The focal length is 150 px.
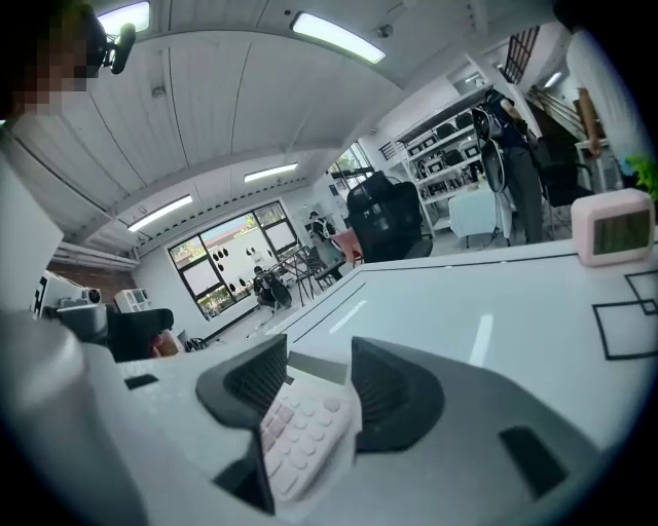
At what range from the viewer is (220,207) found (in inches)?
136.24

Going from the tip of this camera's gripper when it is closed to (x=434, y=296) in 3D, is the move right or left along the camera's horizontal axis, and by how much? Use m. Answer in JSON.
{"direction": "right", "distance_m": 0.175}

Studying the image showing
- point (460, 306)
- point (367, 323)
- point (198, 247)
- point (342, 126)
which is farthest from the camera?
point (198, 247)

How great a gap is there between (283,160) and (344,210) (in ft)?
8.826

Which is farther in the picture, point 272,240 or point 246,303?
point 272,240

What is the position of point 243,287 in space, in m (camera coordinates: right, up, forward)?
(-2.118, -0.673, 3.877)

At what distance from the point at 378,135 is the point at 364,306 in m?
8.624

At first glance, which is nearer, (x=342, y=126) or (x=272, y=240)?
(x=342, y=126)

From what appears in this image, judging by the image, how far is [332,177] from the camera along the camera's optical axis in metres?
5.273

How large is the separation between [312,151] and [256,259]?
3098mm

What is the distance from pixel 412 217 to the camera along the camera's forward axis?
714 mm

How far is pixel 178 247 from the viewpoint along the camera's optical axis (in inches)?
120.47

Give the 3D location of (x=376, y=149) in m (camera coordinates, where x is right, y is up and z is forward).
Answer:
(2.658, 5.485, 6.330)

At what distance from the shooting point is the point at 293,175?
3.976 metres

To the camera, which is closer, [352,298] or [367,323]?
[367,323]

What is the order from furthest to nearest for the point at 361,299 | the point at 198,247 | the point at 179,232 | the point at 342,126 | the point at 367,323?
the point at 198,247, the point at 179,232, the point at 342,126, the point at 361,299, the point at 367,323

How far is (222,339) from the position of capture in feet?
9.751

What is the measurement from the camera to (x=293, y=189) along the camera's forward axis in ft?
14.589

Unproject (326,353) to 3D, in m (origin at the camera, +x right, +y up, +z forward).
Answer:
(0.006, -0.136, 0.209)

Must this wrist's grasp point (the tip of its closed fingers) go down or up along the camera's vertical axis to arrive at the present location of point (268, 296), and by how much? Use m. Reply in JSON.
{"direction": "down", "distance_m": 0.671}

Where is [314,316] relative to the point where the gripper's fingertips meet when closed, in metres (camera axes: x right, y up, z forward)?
(-0.011, -0.069, 0.227)

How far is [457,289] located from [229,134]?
2.739m

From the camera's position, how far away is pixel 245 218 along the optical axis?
3985 mm

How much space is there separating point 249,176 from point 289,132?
1.043 metres

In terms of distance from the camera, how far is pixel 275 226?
14.277ft

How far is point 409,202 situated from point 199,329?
4.642 m

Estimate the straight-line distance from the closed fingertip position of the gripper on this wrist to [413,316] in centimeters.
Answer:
15.8
